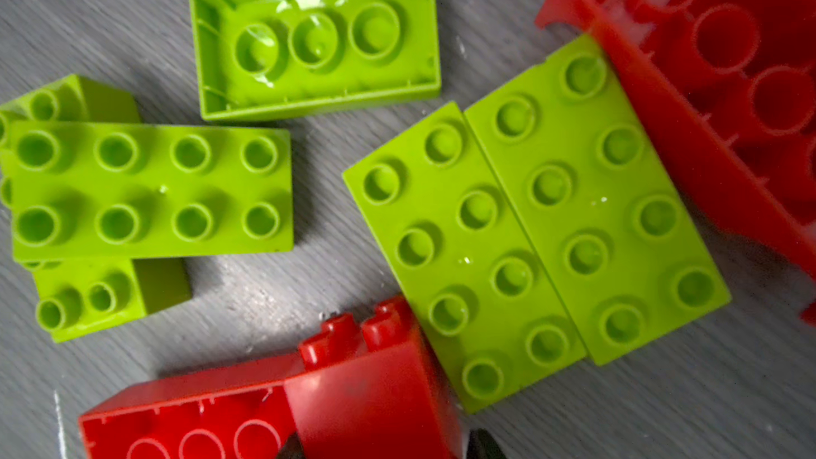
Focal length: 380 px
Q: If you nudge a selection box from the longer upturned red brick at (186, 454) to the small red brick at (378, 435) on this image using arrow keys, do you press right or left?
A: right
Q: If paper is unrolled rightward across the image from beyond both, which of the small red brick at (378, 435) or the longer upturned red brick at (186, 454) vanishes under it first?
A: the longer upturned red brick
